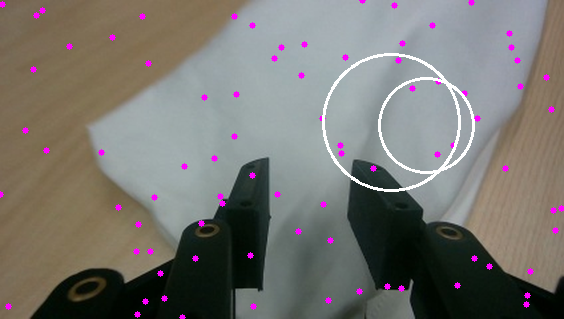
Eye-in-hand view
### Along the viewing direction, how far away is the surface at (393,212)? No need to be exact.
7 cm

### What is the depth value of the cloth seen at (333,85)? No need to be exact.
17 cm

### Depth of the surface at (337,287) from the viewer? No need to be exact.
11 cm

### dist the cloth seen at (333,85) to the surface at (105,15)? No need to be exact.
22 cm

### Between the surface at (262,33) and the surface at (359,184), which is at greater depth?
the surface at (262,33)

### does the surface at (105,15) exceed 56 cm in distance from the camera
no

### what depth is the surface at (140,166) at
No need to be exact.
15 cm

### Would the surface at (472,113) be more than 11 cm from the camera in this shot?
yes

